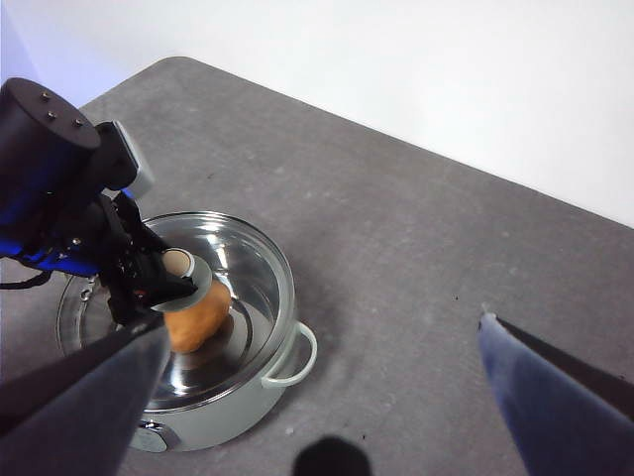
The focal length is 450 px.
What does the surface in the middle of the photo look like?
It is a plain, flat, dark grey surface.
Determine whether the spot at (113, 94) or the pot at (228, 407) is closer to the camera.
The pot at (228, 407)
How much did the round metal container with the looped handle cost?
Can't tell from the photo.
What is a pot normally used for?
It is normally used for cooking food.
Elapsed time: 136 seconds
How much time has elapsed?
136 seconds
